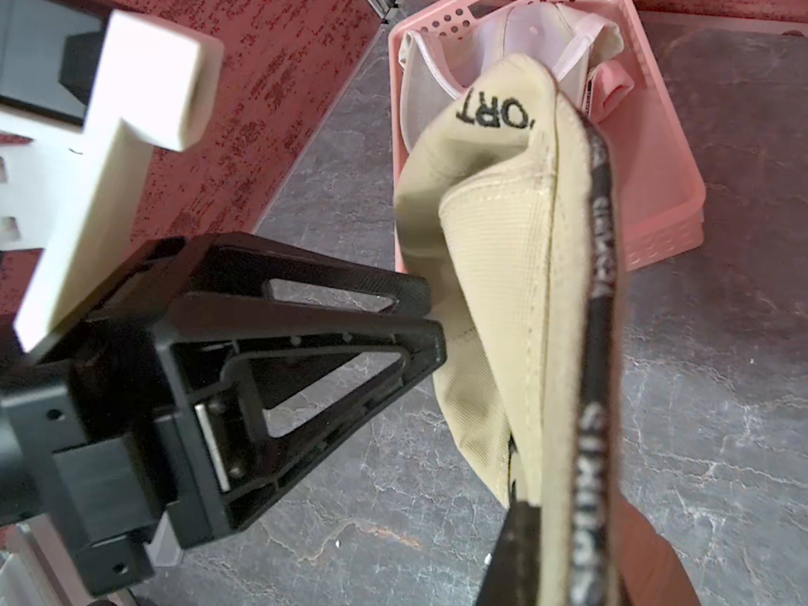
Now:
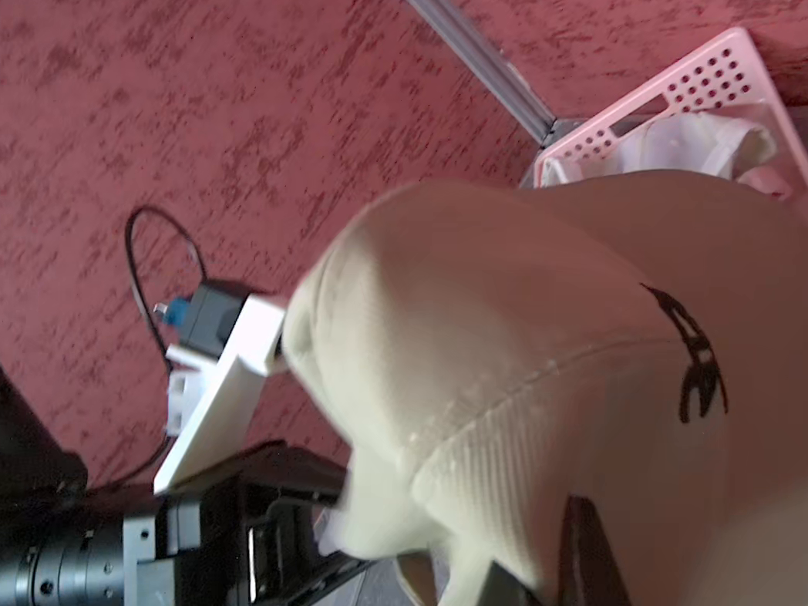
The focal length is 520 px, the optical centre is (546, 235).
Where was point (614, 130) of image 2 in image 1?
[473, 11]
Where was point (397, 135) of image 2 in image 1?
out of view
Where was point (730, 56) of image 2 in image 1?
out of view
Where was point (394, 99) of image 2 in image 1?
out of view
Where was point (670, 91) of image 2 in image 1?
out of view
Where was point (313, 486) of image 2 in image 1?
moved
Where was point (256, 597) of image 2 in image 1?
moved
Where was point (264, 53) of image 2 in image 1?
out of view
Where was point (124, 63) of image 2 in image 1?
out of view
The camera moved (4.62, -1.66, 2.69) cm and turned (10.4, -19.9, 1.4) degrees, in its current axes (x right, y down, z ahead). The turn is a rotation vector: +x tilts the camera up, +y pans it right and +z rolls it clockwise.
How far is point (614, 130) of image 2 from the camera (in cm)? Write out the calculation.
Match in image 1: (473, 11)
Lens distortion: small, but non-square pixels can throw off triangulation
Depth by eye ≈ 57.4 cm
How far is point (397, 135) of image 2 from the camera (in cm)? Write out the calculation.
Match in image 1: out of view, so can't triangulate
Depth by eye ≈ 73.1 cm
